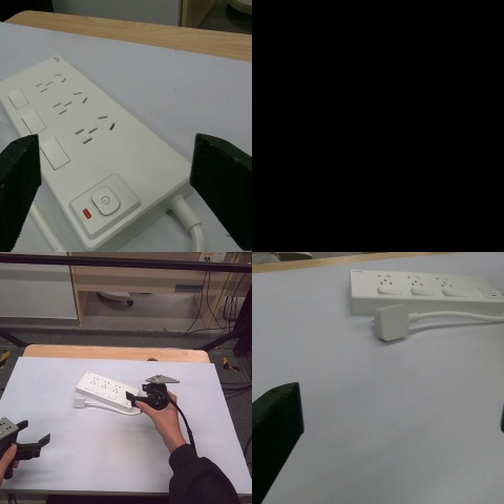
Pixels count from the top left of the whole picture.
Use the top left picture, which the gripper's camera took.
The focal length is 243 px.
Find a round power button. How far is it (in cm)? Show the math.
Pixel: (105, 201)
Endpoints: (96, 207), (114, 194)
Apparent size = sqrt((114 - 96)^2 + (207 - 194)^2) = 22 px
Physical size: about 1.4 cm
Depth = focal length * physical size / apparent size = 243 * 1.4 / 22 = 15.5 cm
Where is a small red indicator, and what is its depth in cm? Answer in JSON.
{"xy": [86, 212], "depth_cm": 14.6}
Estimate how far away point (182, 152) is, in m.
0.194
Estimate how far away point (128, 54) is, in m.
0.306
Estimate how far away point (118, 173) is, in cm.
16.3
